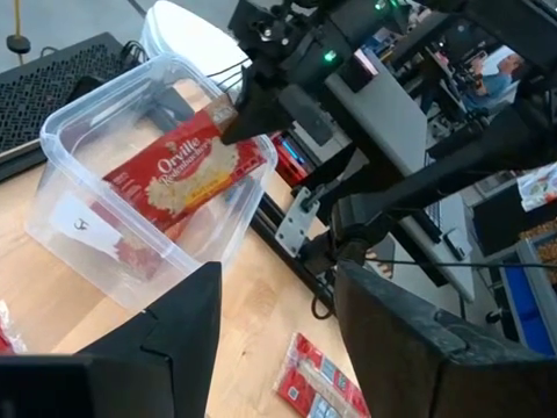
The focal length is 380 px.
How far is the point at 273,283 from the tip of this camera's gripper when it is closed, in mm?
483

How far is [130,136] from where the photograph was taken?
522 mm

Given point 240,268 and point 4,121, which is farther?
point 4,121

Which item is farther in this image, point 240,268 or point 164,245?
point 240,268

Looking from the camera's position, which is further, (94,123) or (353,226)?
(353,226)

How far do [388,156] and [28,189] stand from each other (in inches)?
28.28

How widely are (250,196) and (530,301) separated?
132.10 inches

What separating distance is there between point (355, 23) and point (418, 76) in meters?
3.344

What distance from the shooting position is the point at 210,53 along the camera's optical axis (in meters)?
1.282

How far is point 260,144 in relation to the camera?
1.428 ft

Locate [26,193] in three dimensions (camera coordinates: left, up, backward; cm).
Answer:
(26.8, 1.7, -37.4)

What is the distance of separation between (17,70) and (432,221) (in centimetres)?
102.3

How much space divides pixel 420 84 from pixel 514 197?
164.6cm

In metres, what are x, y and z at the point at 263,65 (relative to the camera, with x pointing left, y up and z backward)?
(0.015, 0.140, -0.368)

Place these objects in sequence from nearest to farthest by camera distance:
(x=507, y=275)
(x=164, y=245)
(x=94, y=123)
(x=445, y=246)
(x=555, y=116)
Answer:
(x=164, y=245), (x=94, y=123), (x=555, y=116), (x=445, y=246), (x=507, y=275)

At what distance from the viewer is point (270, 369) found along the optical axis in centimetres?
49.3

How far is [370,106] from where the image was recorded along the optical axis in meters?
0.930

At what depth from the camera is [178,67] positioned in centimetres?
48.3

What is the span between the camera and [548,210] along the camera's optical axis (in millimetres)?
3539

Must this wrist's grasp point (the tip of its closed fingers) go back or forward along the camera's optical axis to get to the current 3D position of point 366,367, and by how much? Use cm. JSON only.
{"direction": "back", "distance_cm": 2.5}

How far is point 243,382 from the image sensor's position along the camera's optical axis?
1.484 ft

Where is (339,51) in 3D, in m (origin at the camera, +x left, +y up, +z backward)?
(-0.056, 0.147, -0.359)

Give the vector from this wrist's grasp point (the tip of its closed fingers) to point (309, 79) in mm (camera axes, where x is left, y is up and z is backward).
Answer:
(-29, 144, -256)

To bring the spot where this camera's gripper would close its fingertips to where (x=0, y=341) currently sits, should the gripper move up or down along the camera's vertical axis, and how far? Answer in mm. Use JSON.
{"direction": "down", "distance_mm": 91}

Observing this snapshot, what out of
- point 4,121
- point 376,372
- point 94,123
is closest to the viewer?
point 376,372

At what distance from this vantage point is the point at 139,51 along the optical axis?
109.7 cm

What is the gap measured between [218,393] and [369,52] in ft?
2.755
